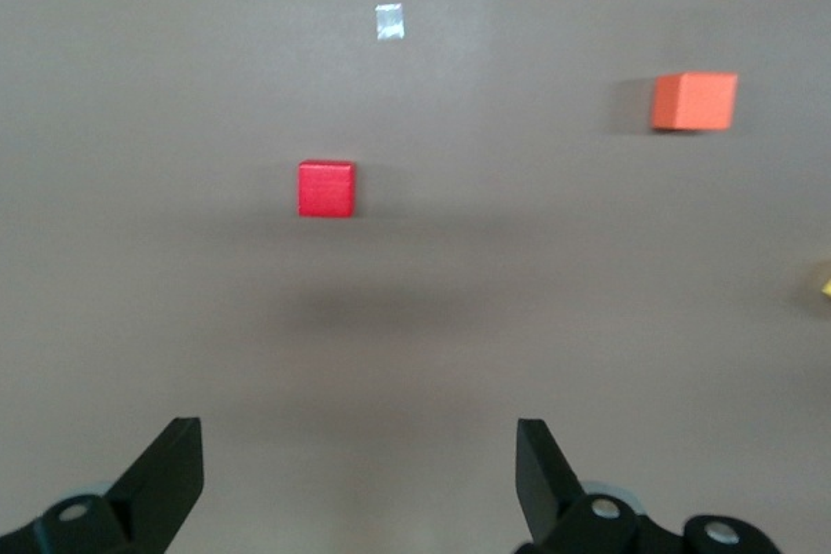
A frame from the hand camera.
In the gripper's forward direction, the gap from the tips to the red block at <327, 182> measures 33 cm.
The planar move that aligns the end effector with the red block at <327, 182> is 5 cm to the left and 8 cm up.
